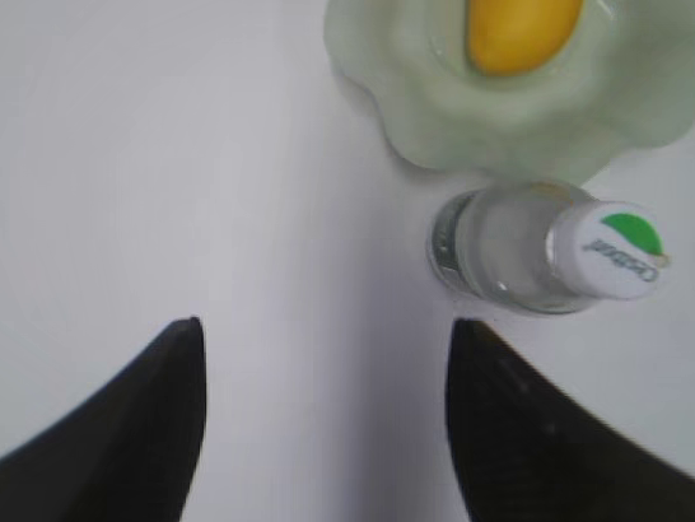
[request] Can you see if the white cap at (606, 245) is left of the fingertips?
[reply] nope
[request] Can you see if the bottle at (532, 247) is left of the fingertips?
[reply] nope
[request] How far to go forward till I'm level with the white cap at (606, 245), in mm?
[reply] ~77 millimeters
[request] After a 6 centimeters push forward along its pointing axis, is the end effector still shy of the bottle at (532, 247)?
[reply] yep
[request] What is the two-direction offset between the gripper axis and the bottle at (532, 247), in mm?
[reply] right: 79 millimeters / down: 25 millimeters
